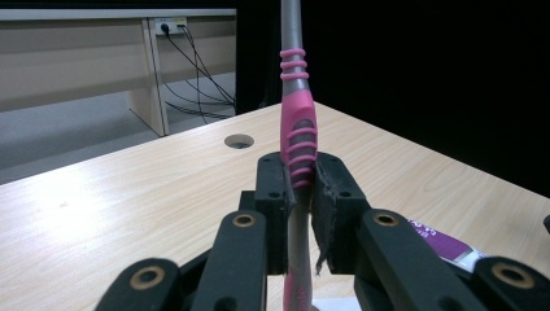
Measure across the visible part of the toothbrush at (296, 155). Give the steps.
Real span ≈ 1.1 cm
Edge pixels: (280, 155), (315, 155)
Span in pixels = 315 − 280 = 35 px
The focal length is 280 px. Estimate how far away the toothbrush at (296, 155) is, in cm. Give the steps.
Distance = focal length × real span ÷ span in pixels = 280 × 1.1 ÷ 35 = 8.8 cm
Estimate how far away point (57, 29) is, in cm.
118.7
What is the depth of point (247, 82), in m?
1.470
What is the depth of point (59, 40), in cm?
120.5
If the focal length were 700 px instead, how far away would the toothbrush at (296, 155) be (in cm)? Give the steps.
Distance = focal length × real span ÷ span in pixels = 700 × 1.1 ÷ 35 = 22.0 cm
